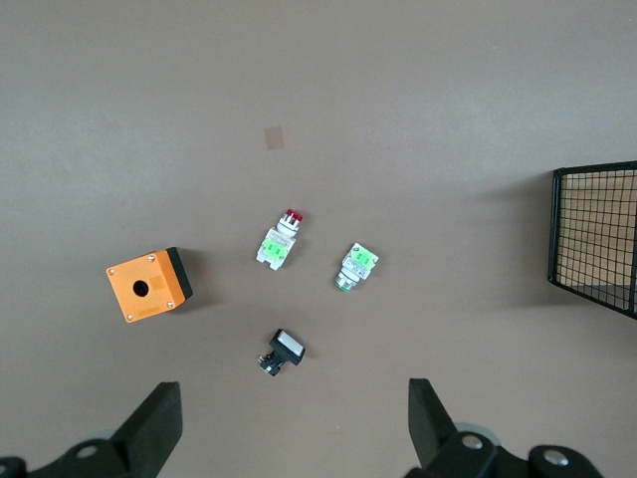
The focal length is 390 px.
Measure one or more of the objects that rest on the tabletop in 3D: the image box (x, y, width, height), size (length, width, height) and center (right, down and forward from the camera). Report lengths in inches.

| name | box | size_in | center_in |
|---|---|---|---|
| orange box | [106, 247, 86, 76] | [3.2, 3.0, 2.6] | [-8.9, 2.3, 20.9] |
| black electrical connector | [259, 329, 47, 47] | [2.6, 2.0, 1.3] | [-2.2, 6.6, 21.8] |

